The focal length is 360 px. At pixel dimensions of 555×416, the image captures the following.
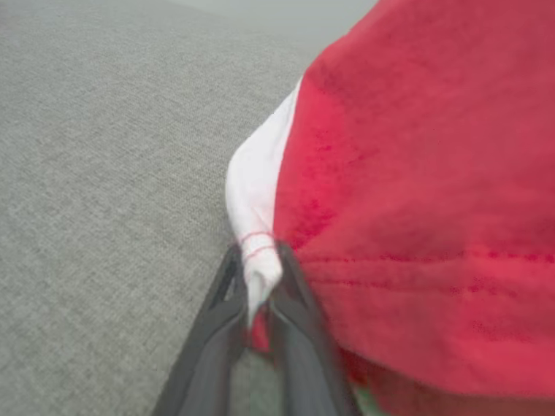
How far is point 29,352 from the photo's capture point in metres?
0.082

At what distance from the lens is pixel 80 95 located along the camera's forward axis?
0.557ft

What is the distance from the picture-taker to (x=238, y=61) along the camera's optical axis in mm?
225

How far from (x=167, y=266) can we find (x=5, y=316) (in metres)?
0.044

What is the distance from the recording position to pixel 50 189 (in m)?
0.121

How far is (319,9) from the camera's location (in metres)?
0.587

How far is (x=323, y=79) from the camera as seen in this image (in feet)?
0.402

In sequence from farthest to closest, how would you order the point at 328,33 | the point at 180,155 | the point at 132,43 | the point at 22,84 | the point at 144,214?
the point at 328,33 > the point at 132,43 > the point at 22,84 > the point at 180,155 > the point at 144,214

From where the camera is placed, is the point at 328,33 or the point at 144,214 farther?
the point at 328,33

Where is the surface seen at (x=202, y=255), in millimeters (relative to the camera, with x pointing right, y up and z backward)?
(-23, -14, -107)

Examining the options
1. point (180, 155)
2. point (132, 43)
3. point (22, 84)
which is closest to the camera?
point (180, 155)

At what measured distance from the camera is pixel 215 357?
0.208 feet

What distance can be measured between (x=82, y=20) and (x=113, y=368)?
0.271 meters

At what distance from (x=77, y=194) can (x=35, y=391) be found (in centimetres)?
6.6

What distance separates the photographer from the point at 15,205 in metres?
0.114

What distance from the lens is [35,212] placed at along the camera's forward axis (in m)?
0.113

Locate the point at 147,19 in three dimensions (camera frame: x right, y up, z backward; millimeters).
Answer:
(-103, 149, -279)

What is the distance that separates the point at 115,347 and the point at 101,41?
0.696ft

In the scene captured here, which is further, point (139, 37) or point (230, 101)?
point (139, 37)

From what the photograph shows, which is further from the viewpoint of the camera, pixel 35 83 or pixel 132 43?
pixel 132 43

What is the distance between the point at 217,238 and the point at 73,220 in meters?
0.047

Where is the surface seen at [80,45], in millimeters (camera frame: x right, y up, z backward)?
(-123, 102, -217)

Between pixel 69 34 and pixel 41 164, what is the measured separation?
0.151m
